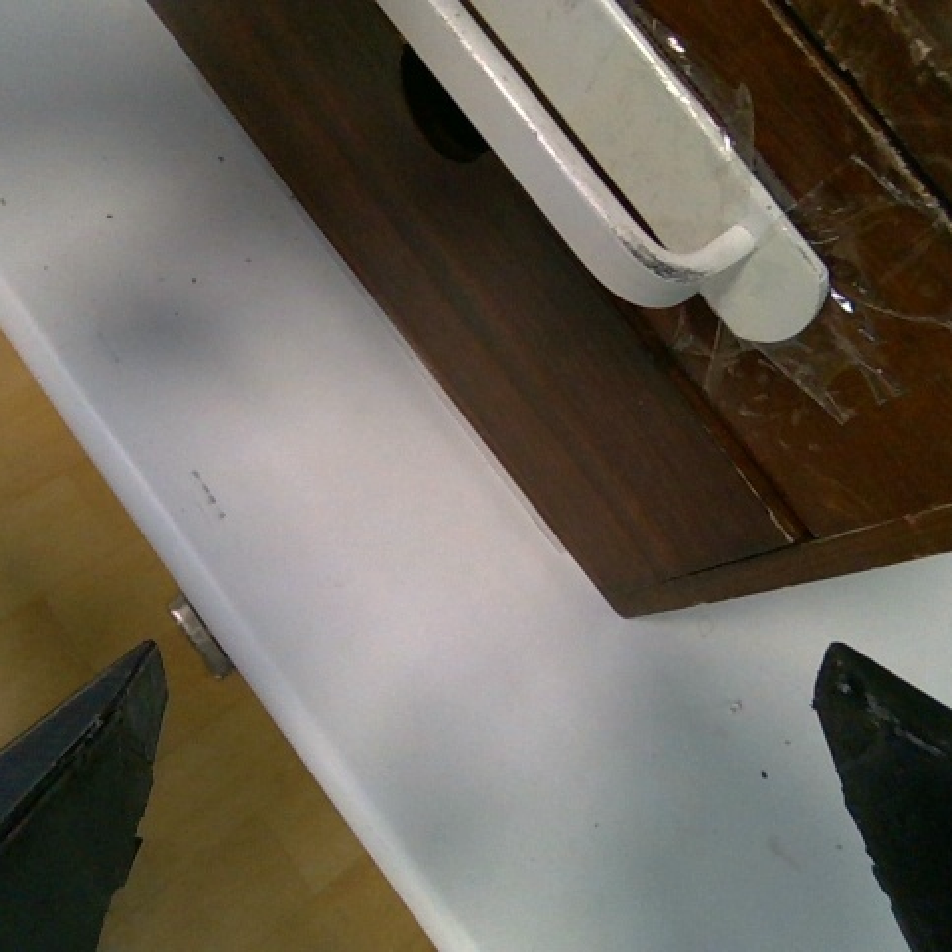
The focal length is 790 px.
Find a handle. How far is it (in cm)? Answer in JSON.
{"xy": [663, 149], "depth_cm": 17.7}
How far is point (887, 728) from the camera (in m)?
0.085
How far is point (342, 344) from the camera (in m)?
0.323
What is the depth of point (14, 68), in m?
0.316
